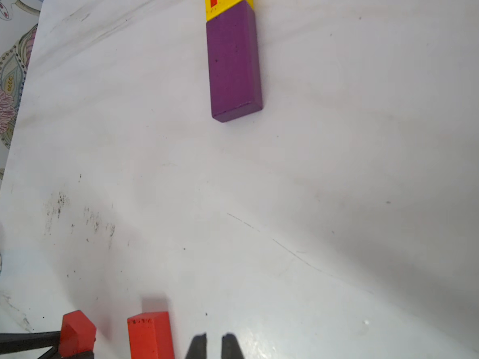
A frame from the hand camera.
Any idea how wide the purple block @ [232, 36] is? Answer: 3.1 centimetres
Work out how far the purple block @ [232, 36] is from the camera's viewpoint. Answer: 15.8 centimetres
